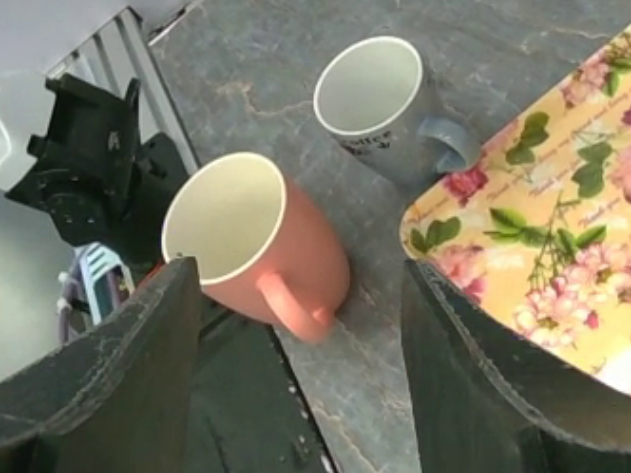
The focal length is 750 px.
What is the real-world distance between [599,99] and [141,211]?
12.08 inches

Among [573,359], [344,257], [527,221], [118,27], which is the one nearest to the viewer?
[573,359]

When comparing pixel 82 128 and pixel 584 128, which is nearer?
pixel 584 128

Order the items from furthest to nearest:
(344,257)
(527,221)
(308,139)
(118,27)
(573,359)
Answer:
(118,27), (308,139), (344,257), (527,221), (573,359)

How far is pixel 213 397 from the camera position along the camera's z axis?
0.483m

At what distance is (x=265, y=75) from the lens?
0.604 m

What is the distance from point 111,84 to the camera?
0.710 meters

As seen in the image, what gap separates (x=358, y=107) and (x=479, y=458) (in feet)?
1.218

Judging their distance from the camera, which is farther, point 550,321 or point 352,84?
point 352,84

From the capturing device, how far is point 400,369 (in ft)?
1.415

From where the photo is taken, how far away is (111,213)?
19.02 inches

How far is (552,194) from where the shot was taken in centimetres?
42.6

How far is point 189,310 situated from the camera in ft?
0.442

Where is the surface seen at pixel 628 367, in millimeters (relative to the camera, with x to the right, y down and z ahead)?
(152, 63, 366)

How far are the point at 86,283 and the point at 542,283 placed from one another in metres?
0.362

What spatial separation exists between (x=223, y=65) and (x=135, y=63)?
116 millimetres

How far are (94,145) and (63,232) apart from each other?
0.067 meters

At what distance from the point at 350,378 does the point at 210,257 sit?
109 mm

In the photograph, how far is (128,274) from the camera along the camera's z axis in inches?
22.61

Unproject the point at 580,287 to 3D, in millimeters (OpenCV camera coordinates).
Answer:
(140, 27, 395)

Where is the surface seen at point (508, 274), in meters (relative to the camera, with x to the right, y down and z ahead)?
(0.108, 0.021, 0.419)

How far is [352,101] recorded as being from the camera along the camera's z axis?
1.447 feet
